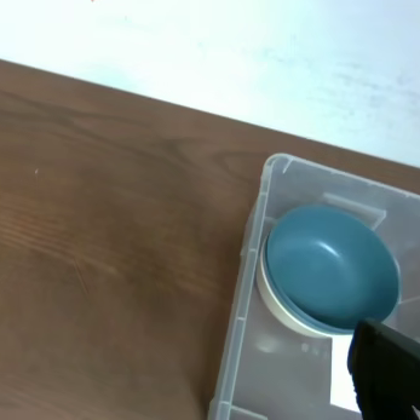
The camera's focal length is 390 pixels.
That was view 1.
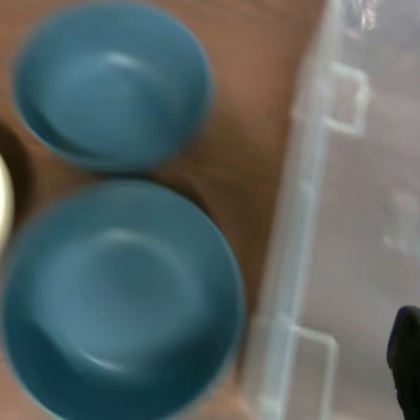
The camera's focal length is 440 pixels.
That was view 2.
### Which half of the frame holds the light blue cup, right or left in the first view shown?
right

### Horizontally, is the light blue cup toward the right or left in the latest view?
left

